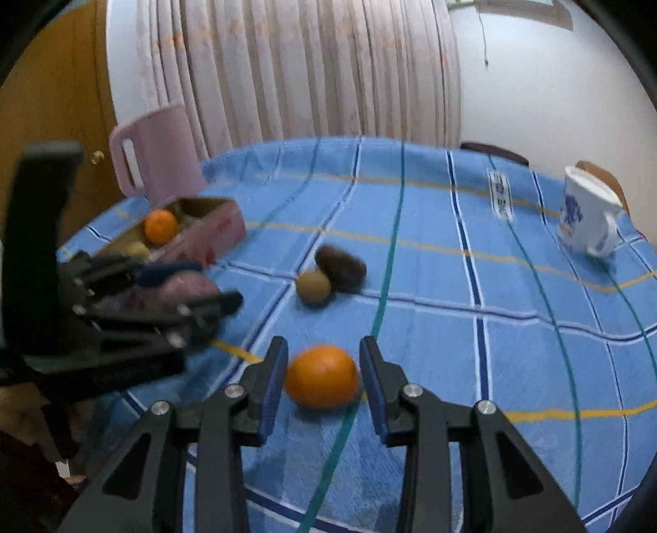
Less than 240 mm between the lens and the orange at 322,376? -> Yes
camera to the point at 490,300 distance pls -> 165 mm
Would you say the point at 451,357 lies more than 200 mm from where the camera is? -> No
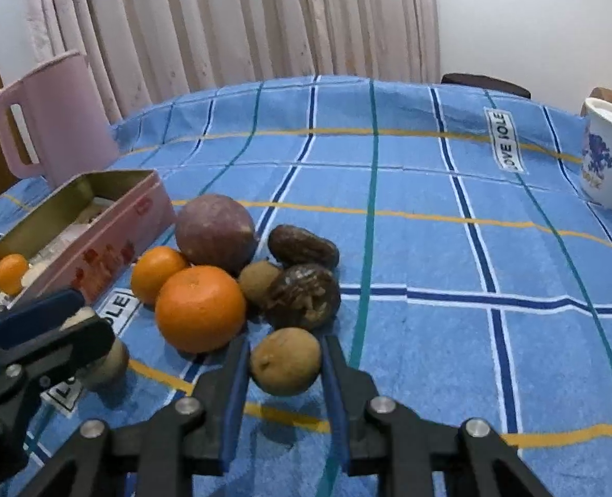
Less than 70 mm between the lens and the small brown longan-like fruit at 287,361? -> No
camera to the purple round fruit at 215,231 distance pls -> 173 mm
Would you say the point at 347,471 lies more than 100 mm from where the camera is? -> No
